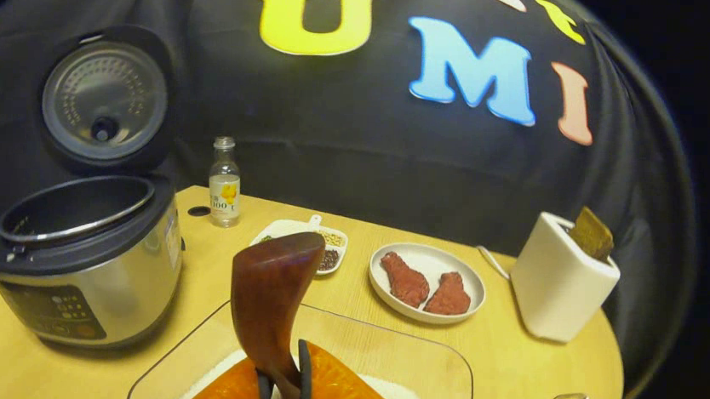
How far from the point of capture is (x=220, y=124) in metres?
0.677

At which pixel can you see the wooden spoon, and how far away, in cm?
(268,306), 7.7 cm

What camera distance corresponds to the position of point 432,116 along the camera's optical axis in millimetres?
678

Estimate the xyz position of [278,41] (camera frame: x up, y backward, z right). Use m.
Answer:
(0.489, -0.599, -0.164)

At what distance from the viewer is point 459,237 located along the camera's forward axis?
76.5cm

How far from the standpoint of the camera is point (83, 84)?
18.3 cm

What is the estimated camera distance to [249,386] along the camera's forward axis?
0.078m

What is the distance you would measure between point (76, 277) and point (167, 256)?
11.6cm

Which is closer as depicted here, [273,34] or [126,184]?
[126,184]

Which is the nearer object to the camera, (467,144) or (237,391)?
(237,391)

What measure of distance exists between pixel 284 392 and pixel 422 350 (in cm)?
26.3

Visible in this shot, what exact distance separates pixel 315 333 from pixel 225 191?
34.3cm

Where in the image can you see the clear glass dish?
(420, 349)

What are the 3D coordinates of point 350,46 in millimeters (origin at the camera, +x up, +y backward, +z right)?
(459, -620, 18)

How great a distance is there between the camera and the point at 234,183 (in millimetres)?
489

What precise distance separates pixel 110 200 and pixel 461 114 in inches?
30.87

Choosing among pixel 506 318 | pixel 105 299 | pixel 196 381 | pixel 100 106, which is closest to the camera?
pixel 105 299

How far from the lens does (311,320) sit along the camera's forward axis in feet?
1.018

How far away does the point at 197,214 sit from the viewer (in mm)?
549
